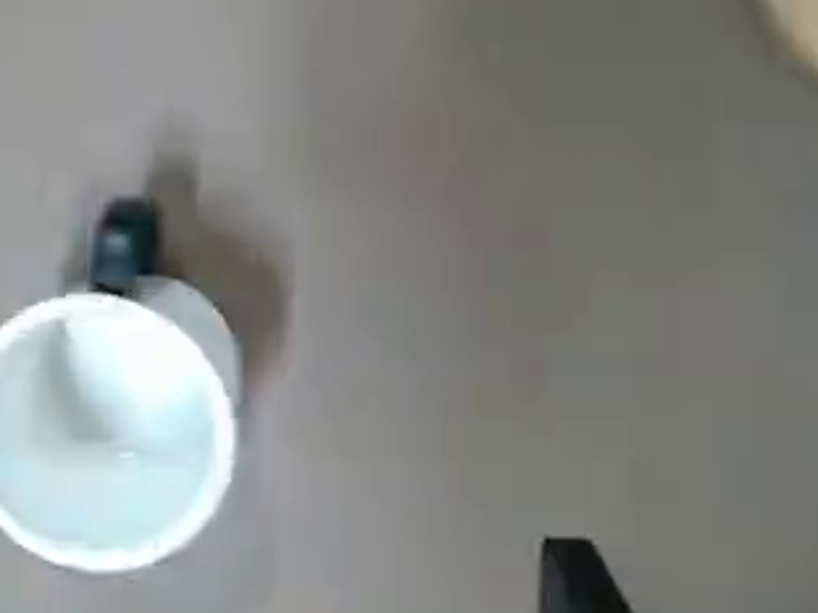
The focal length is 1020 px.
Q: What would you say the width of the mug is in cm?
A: 11.5
